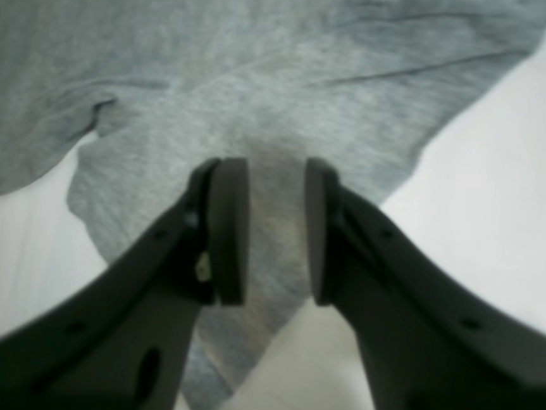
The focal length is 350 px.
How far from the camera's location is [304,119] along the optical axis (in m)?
0.176

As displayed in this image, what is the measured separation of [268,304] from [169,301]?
0.333 feet

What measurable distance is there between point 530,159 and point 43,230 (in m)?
0.310

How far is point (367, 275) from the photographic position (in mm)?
77

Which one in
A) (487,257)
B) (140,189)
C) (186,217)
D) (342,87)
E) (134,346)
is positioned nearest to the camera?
(134,346)

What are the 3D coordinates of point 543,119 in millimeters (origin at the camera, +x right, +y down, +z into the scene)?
(104, -33, 131)

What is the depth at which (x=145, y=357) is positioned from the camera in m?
0.071

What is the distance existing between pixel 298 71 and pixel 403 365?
15.3cm

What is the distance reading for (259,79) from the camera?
0.192 metres

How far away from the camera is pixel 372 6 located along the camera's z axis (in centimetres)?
16.5

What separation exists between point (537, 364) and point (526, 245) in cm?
10.0

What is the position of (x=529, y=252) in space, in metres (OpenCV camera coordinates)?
(0.095, 0.018, 0.128)

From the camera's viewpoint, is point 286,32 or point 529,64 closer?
point 529,64

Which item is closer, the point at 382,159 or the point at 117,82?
the point at 382,159

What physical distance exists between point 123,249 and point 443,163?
0.630 ft

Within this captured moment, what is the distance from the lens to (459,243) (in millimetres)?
138

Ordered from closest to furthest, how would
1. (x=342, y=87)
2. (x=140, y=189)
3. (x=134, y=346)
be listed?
(x=134, y=346), (x=342, y=87), (x=140, y=189)

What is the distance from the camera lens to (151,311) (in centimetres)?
7.0

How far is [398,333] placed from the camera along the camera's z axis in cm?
6.8

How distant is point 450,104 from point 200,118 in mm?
134

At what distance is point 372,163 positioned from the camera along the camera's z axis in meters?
0.158

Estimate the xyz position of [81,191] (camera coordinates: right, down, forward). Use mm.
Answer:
(-139, -10, 252)

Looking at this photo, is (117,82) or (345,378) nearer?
(345,378)
